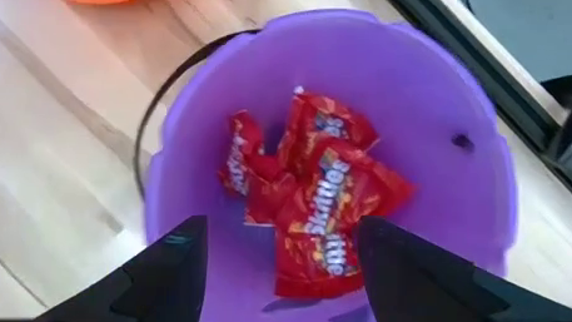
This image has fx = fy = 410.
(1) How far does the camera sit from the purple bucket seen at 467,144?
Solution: 8.6 in.
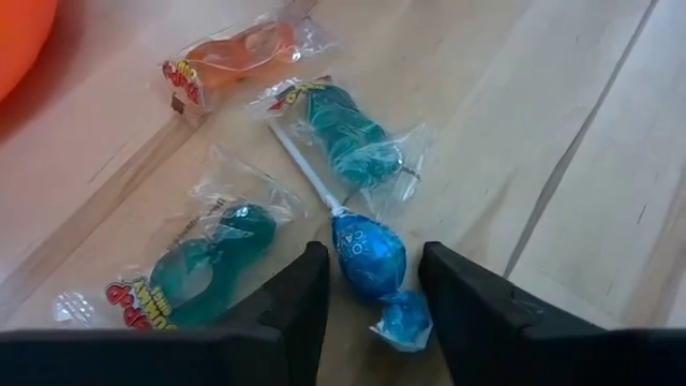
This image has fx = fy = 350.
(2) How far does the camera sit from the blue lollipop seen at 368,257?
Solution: 3.7 in.
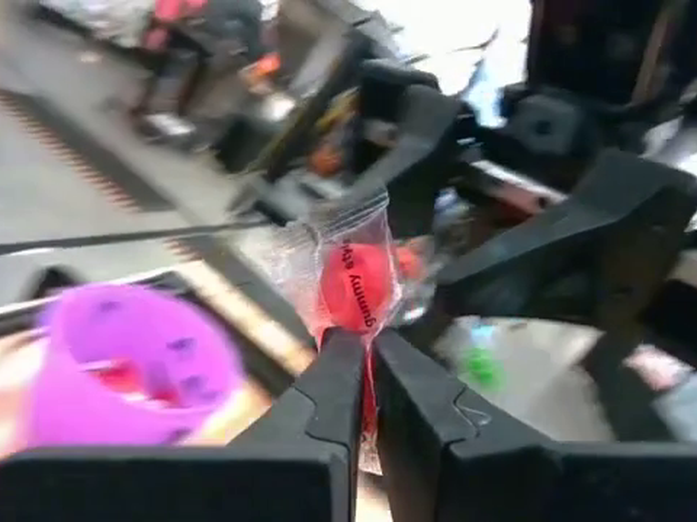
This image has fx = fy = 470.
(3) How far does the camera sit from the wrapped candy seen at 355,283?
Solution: 4.3 in.
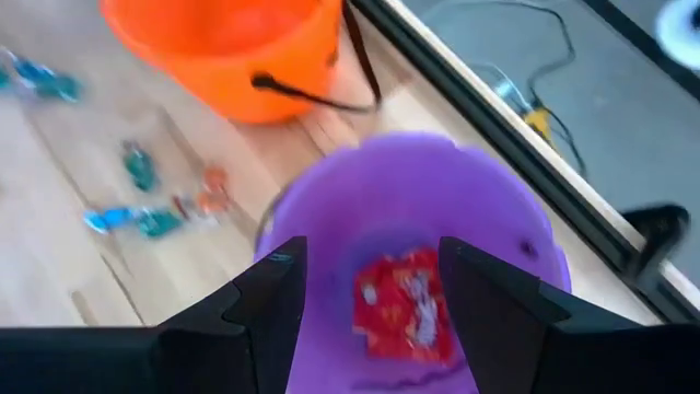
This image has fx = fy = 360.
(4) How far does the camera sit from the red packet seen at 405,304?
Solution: 11.0 in.
